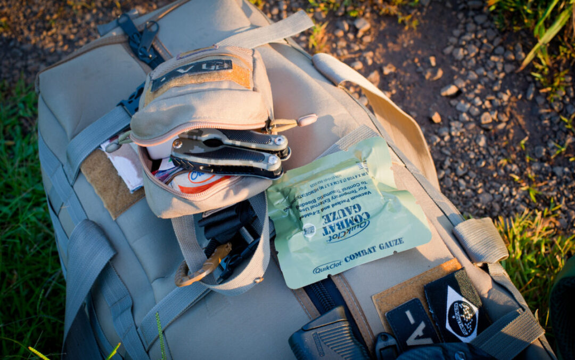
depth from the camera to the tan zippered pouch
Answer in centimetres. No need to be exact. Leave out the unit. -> 40
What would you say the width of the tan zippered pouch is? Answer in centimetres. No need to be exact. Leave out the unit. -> 13
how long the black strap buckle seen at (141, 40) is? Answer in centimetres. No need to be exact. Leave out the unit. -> 7
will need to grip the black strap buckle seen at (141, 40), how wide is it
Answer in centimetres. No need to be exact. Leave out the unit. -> 4
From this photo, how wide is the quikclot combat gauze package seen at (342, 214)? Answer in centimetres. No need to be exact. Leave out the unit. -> 10
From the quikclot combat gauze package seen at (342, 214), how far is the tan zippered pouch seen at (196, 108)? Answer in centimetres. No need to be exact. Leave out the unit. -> 16
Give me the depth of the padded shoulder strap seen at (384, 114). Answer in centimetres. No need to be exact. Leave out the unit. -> 62
